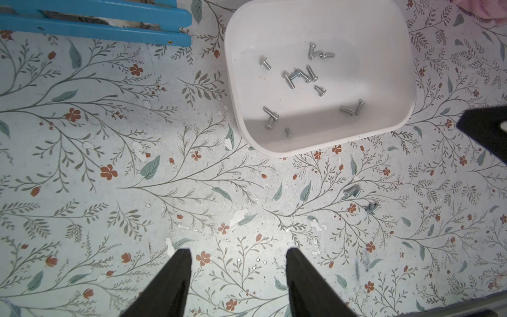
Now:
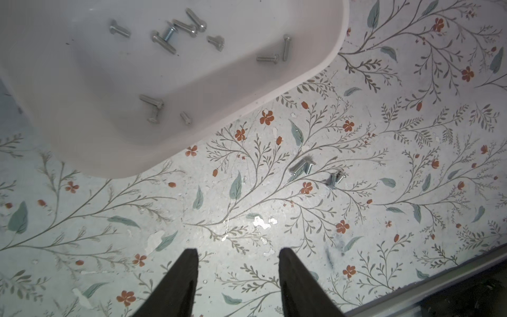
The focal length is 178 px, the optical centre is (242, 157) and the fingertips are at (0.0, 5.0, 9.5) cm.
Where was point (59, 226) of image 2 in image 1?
[176, 182]
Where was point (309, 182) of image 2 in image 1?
[354, 204]
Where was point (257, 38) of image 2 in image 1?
[343, 96]
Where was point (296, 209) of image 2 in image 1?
[342, 223]
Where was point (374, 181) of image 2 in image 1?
[397, 218]
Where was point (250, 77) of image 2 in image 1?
[334, 119]
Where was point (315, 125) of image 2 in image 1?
[366, 164]
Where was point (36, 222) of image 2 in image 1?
[161, 174]
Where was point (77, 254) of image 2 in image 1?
[180, 209]
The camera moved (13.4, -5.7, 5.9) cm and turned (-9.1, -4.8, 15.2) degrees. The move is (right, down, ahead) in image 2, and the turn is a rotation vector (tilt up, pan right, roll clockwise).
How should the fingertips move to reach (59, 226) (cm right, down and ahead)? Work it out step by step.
Match in image 1: (176, 182)
Lens distortion: small
With the camera's turn undone = (176, 182) rotated by (9.1, 4.8, -15.2) degrees = (198, 167)
Shift in x = 198 - 59 = 139 px
Pixels from centre = 198 - 242 = -44 px
Depth = (focal length * move right - pixels from centre * move ahead) / shift = (178 * 13.4 - (-44) * 5.9) / 139 = (2385.2 - (-259.6)) / 139 = 2644.8 / 139 = 19.0 cm
Right of the camera ~ -19.7 cm
Down from the camera ~ 7.0 cm
From the fingertips = (right, down, depth) - fingertips = (-19.7, 7.0, 19.0) - (0.0, 5.0, 9.5) = (-19.7, 2.0, 9.5) cm
Would closing now pinch that exact spot? no
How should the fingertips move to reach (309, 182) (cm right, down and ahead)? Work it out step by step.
Match in image 1: (354, 204)
Lens distortion: small
With the camera's turn undone = (354, 204) rotated by (9.1, 4.8, -15.2) degrees = (379, 143)
Shift in x = 379 - 309 = 70 px
Pixels from centre = 379 - 242 = 137 px
Depth = (focal length * move right - pixels from centre * move ahead) / shift = (178 * 13.4 - 137 * 5.9) / 70 = (2385.2 - 808.3) / 70 = 1576.9 / 70 = 22.5 cm
Right of the camera ~ 8.5 cm
Down from the camera ~ 3.0 cm
From the fingertips = (right, down, depth) - fingertips = (8.5, 3.0, 22.5) - (0.0, 5.0, 9.5) = (8.5, -2.0, 13.0) cm
Would closing now pinch that exact spot? no
